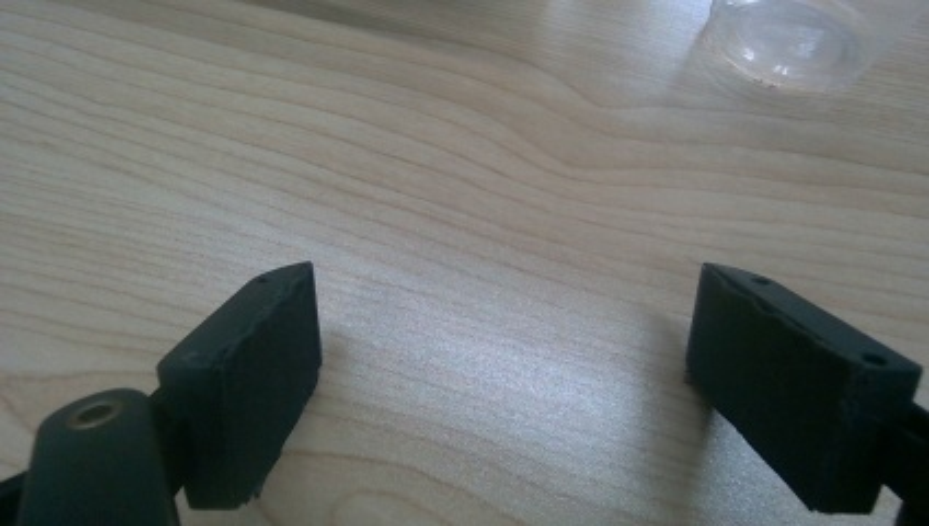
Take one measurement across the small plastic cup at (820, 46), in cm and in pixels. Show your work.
True size ≈ 5.7 cm
Edges: (708, 46), (888, 46)
Size in pixels = 888 - 708 = 180 px
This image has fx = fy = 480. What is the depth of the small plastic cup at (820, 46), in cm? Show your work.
Distance = focal length * true size / size in pixels = 480 * 5.7 / 180 = 15.2 cm
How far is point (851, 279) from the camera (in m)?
0.112
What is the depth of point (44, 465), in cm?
4.9
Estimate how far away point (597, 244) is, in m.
0.117
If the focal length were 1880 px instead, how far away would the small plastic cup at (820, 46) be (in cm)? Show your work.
Distance = focal length * true size / size in pixels = 1880 * 5.7 / 180 = 59.5 cm
